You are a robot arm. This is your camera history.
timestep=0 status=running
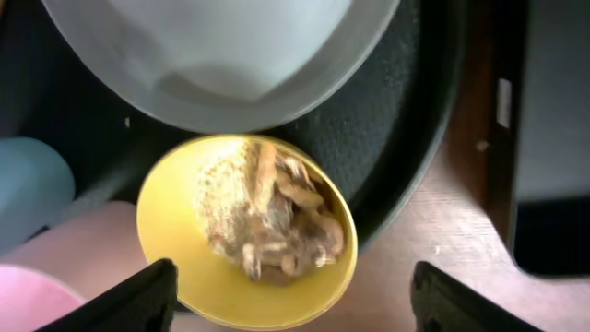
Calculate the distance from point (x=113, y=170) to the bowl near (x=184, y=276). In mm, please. 95 mm
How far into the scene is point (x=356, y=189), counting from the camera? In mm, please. 190 mm
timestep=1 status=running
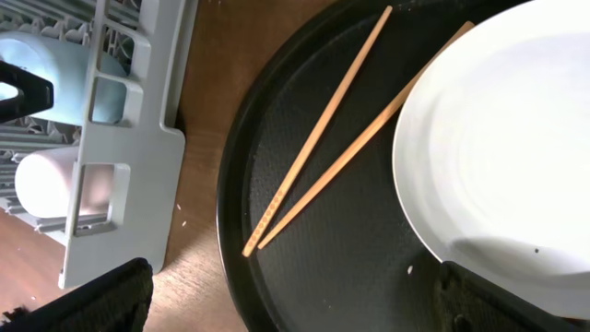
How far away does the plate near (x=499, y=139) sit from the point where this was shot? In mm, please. 200 mm
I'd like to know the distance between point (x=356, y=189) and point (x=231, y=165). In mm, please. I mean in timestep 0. 80 mm
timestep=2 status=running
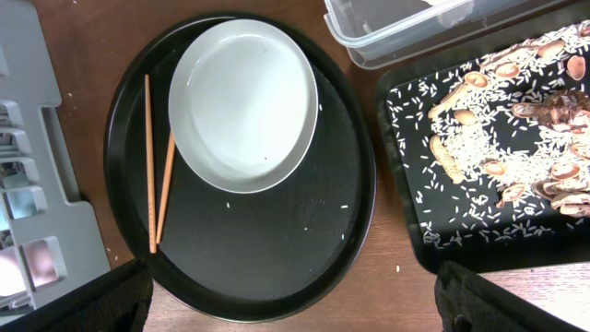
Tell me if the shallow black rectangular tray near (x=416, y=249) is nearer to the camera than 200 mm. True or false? false
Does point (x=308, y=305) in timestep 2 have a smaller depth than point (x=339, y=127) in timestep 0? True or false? false
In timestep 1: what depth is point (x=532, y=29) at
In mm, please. 182 mm
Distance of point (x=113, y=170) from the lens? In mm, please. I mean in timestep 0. 209 mm
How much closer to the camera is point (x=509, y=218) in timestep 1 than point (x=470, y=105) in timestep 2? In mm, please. 72 mm
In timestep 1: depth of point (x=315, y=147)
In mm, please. 256 mm
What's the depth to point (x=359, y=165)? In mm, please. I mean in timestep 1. 241 mm
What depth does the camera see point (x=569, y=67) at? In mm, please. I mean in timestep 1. 183 mm
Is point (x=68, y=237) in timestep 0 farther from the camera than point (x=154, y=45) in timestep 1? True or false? false
